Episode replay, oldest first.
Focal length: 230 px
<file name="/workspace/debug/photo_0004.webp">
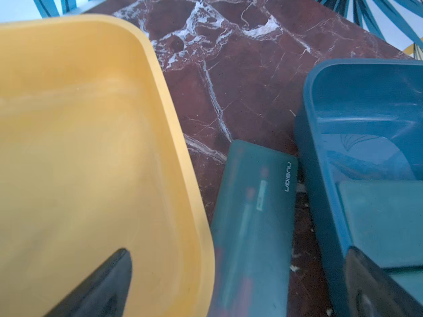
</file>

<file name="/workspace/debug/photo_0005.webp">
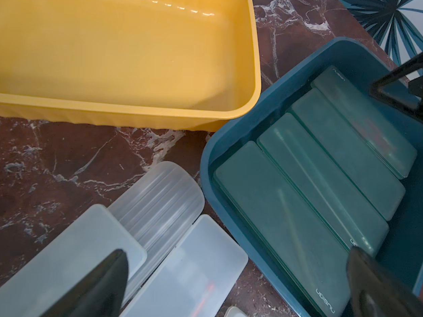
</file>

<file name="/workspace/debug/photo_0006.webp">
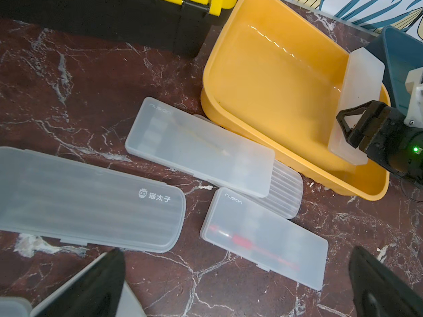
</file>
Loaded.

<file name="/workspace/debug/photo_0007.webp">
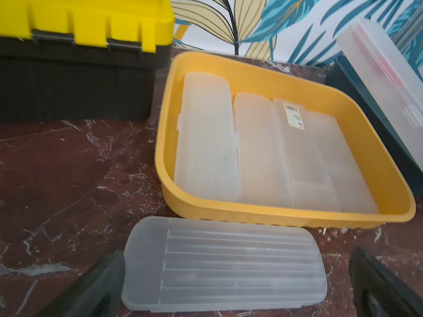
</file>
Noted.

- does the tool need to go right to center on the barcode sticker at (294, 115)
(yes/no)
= Yes.
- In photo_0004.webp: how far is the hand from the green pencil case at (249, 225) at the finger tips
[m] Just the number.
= 0.098
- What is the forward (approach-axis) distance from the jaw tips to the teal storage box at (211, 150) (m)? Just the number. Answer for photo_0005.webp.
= 0.140
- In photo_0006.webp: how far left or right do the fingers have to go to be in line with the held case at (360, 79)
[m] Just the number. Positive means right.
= 0.224
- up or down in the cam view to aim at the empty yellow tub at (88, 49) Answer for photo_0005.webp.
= up
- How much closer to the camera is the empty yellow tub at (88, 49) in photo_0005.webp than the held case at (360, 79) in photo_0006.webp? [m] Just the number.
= 0.097
